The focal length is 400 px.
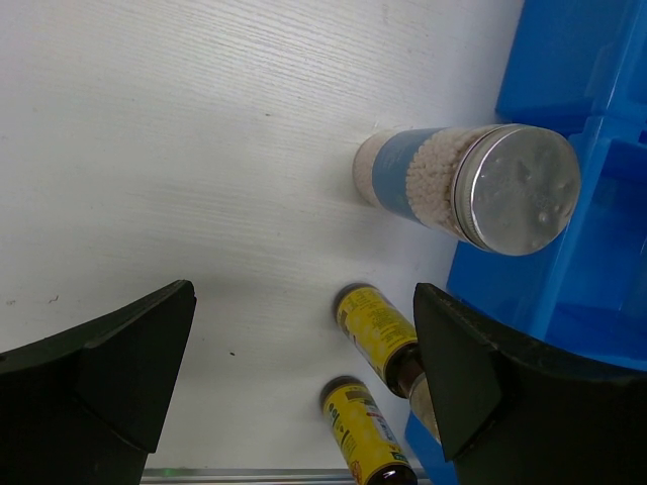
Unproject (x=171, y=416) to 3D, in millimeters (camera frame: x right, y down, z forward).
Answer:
(-116, 137, 316)

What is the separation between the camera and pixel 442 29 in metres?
0.293

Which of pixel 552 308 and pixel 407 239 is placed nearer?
pixel 552 308

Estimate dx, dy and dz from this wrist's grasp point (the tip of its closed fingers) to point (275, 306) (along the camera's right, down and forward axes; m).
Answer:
(-0.027, 0.031, 0.165)

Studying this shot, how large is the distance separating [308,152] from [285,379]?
0.186 m

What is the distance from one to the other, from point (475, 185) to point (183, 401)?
0.898ft

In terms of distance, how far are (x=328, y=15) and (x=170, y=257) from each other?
0.203 m

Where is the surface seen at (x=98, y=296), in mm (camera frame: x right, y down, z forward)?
(-155, 36, 281)

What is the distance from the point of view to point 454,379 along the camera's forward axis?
0.103m

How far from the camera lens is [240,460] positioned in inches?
13.44

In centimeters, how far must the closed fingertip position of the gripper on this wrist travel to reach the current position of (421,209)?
9.3

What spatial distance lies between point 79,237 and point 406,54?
26.7 centimetres

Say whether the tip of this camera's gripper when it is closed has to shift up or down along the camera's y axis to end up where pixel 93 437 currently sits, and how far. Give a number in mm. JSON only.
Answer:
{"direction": "down", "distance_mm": 25}

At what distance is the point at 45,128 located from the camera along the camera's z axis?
249mm

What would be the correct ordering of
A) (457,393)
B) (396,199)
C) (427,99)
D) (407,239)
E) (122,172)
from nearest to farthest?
(457,393) < (396,199) < (122,172) < (427,99) < (407,239)

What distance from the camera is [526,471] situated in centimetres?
7.1

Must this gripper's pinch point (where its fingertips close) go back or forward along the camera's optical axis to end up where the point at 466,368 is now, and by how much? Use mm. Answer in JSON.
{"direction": "back", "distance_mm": 55}

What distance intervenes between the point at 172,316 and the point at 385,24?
0.842 ft

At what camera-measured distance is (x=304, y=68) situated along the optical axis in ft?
0.908

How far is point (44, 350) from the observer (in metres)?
0.083

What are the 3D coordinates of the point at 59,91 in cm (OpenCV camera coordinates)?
(-16.1, -9.7, 24.6)

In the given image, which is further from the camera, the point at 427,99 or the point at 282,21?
the point at 427,99

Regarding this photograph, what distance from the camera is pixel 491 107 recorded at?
31.8 cm

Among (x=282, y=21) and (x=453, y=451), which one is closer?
(x=453, y=451)

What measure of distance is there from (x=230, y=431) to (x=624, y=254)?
406mm

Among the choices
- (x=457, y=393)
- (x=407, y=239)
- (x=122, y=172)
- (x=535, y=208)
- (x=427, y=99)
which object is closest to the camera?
(x=457, y=393)

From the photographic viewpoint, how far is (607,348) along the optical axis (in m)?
0.280
